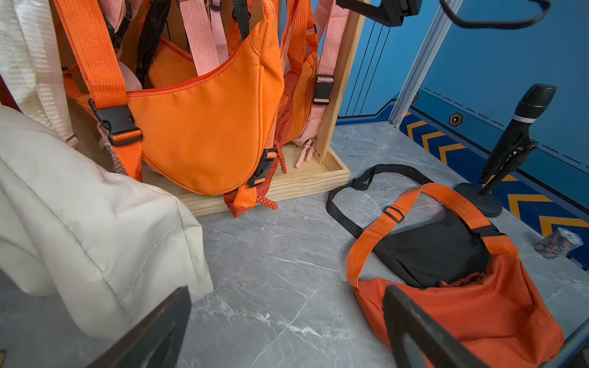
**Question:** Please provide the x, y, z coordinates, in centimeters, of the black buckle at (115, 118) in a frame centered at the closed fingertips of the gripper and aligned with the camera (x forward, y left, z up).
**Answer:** [18.9, 23.8, 13.1]

